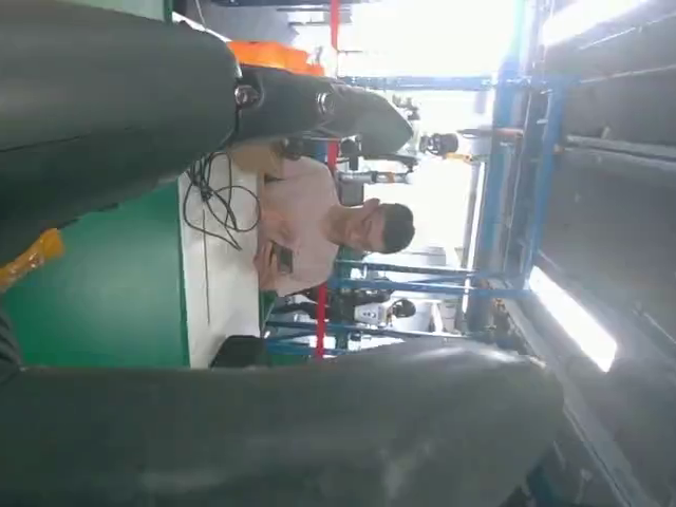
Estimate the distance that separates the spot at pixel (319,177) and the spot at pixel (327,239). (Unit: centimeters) About 22.9 cm.
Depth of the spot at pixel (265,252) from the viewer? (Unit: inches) About 57.8 in.
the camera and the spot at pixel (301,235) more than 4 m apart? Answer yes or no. No.
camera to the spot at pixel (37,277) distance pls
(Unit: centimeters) About 47.8 cm.
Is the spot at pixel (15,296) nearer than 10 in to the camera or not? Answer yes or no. No.
